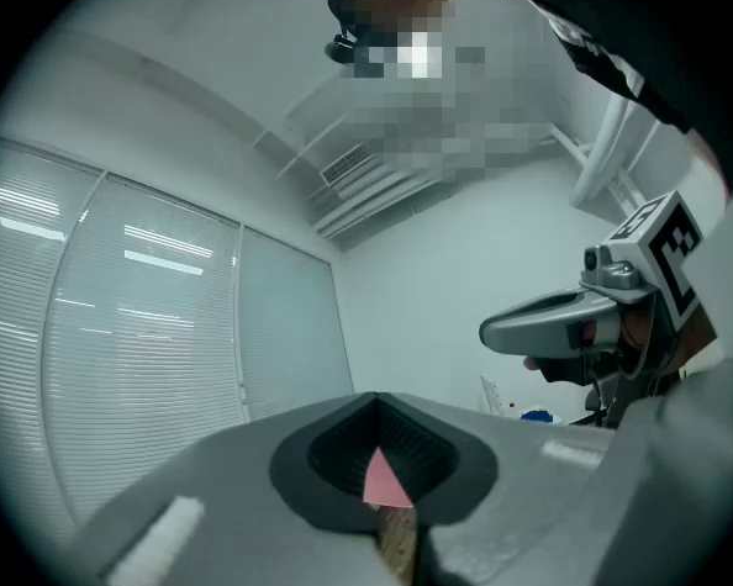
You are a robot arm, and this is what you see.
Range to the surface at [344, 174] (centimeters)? around 173.8cm
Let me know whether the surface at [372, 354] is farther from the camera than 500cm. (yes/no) no
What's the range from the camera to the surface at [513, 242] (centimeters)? around 141.0cm
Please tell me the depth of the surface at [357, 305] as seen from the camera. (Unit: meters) around 2.137m
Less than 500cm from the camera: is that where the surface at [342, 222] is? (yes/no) yes
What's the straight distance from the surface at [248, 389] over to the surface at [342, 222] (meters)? around 1.900m
